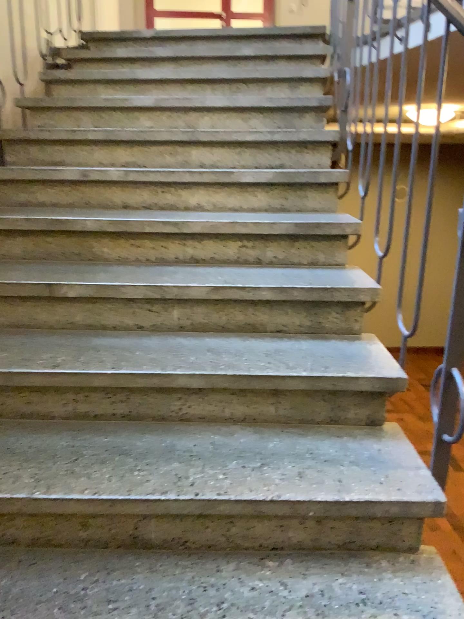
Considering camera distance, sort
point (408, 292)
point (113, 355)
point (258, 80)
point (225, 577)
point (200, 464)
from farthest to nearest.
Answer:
point (258, 80) > point (113, 355) > point (408, 292) > point (200, 464) > point (225, 577)

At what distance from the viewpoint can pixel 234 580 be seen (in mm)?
1104

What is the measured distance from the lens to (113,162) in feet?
7.64

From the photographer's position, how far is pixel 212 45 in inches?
126

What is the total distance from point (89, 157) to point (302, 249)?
44.4 inches

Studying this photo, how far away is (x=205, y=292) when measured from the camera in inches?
64.1

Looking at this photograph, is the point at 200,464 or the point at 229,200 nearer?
the point at 200,464

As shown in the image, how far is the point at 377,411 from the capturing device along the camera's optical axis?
140 centimetres

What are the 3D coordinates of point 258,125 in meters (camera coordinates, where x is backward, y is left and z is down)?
(-2.51, -0.13, -0.86)

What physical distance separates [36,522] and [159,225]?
117 cm

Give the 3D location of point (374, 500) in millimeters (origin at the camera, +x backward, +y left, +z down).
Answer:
(-1141, -319, 440)

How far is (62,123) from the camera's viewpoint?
254 cm

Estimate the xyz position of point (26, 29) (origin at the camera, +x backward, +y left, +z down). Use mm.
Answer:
(-3164, 1260, -1687)

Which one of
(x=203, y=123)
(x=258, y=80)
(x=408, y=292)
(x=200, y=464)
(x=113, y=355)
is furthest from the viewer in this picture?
(x=258, y=80)

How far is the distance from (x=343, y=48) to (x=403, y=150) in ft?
2.74

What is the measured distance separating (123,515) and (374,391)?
0.71 m

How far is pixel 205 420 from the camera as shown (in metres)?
1.43

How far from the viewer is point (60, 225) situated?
202 cm

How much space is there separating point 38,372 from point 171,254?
67 centimetres

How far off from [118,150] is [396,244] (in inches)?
58.3

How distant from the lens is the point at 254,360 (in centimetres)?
144

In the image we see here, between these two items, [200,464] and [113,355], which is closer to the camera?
[200,464]
